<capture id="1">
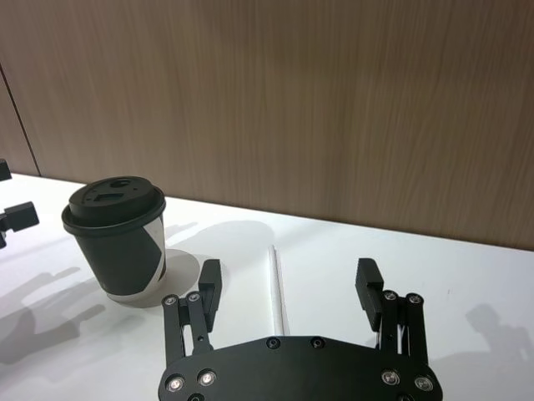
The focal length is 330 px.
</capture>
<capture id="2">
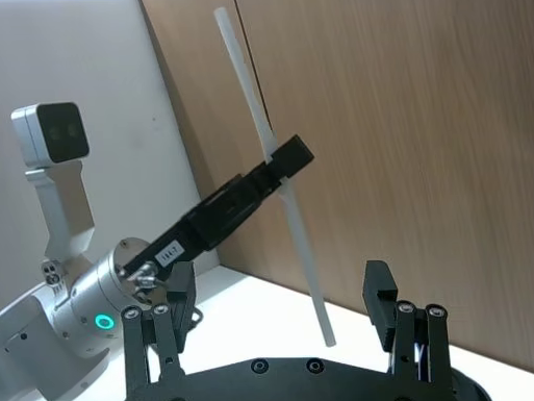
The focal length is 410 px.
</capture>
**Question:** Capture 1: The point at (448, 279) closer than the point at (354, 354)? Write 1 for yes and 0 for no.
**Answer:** 0

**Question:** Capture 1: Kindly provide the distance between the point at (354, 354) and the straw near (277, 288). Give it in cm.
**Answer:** The distance is about 22.9 cm.

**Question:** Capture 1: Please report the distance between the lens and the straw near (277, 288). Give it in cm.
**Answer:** It's 33.8 cm away.

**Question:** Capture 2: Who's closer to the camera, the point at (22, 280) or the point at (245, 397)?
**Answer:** Pretty sure it's the point at (245, 397).

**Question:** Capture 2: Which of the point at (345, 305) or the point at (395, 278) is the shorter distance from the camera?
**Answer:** The point at (395, 278), by the look of it.

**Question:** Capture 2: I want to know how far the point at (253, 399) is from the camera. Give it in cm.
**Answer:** It's roughly 11.0 cm from the lens.

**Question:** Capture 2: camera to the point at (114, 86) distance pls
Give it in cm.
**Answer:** That's 81.0 cm.

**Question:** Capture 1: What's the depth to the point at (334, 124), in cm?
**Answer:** Around 37.3 cm.

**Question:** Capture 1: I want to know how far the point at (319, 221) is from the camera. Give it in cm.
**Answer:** Roughly 43.8 cm.

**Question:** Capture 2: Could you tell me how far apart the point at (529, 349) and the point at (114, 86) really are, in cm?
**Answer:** 78.8 cm or so.

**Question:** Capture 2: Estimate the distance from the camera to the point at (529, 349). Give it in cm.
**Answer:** 41.5 cm.

